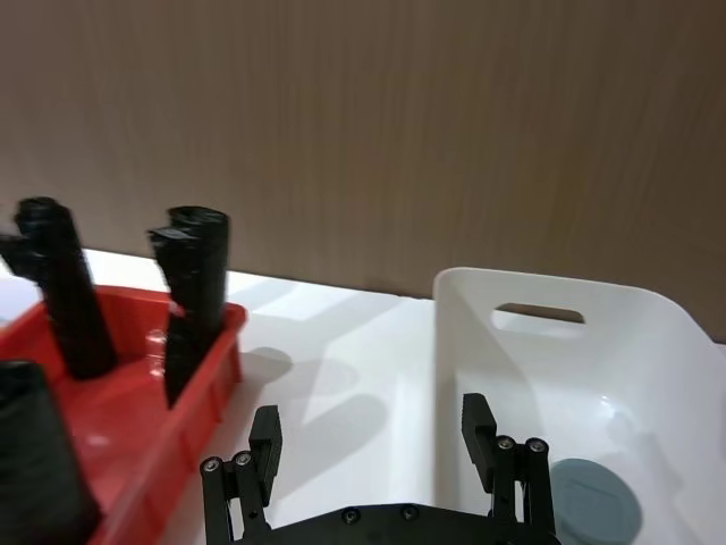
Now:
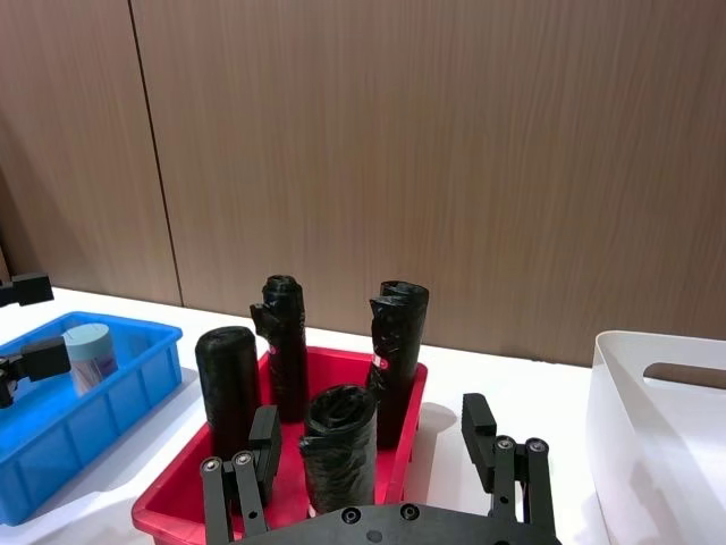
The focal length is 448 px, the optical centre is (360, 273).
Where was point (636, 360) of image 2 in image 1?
[484, 300]
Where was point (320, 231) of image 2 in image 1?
[149, 142]
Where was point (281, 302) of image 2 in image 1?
[43, 233]
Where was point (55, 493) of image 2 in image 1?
out of view
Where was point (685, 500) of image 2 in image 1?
hidden
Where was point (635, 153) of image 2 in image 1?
[506, 53]
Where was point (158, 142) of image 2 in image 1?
out of view
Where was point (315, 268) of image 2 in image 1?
[150, 189]
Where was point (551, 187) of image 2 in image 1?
[412, 94]
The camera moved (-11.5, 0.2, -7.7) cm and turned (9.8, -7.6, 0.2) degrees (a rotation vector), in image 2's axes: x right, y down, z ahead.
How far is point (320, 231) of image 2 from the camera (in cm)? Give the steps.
In image 1: (149, 142)
Lens distortion: small
Without the rotation = (149, 142) rotated by (-9.8, 7.6, -0.2) degrees = (223, 227)
Disparity in x = 223 - 320 = -97 px
Pixels from centre = 223 - 360 = -137 px
Depth = (focal length · move right - pixels from centre · move ahead) / disparity = (448 · (-11.5) - (-137) · (-7.7)) / (-97) = (-5152 - 1054.9) / (-97) = -6206.9 / (-97) = 64.0 cm
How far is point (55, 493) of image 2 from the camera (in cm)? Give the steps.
In image 1: out of view, so can't triangulate
Depth ≈ 40.2 cm
